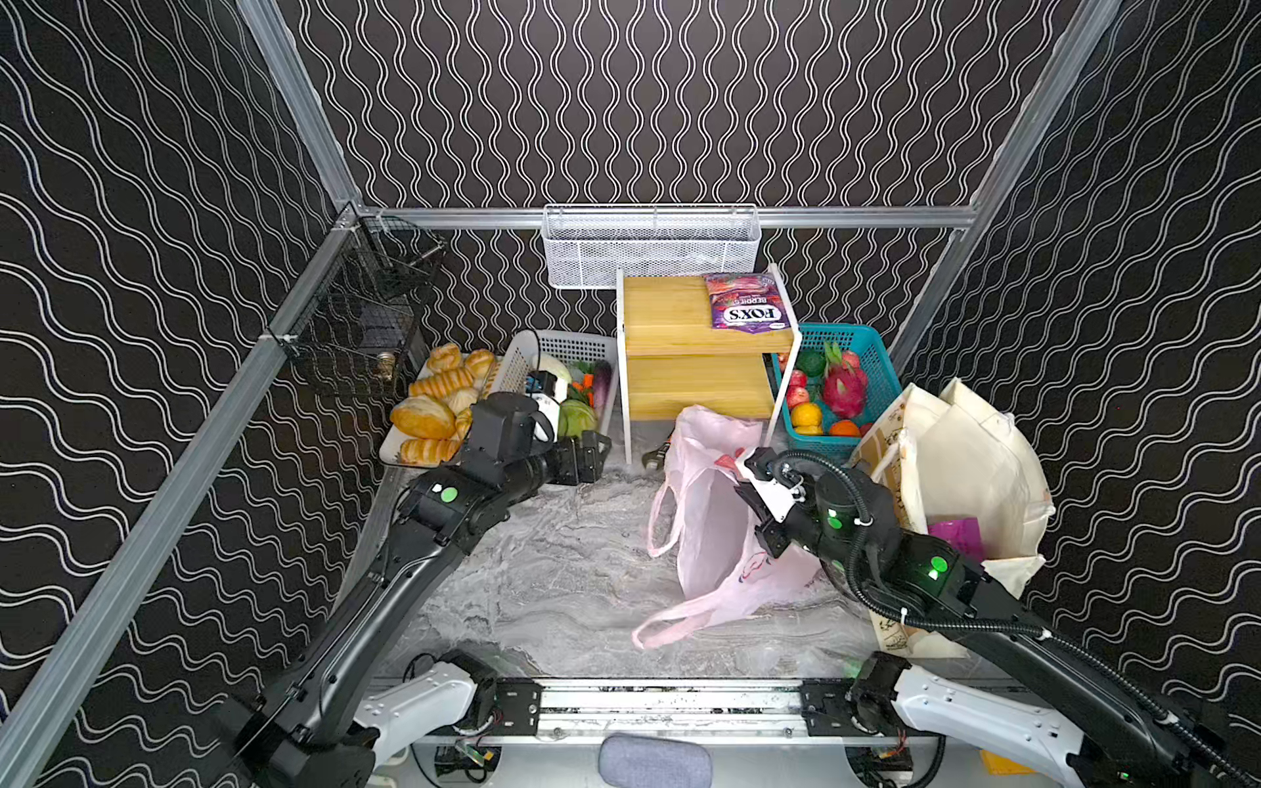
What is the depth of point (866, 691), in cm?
66.1
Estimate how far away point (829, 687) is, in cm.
77.4
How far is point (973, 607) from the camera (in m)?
0.460
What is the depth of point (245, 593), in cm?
68.8
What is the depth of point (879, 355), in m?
1.115
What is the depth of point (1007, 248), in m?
0.889
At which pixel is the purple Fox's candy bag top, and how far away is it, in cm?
(745, 303), 82.0 cm
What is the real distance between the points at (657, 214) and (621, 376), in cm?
33.9
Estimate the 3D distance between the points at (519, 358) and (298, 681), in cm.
82.6
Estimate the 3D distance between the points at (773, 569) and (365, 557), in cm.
77.0
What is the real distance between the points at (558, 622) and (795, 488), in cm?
50.6
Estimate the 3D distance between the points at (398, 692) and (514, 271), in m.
0.819
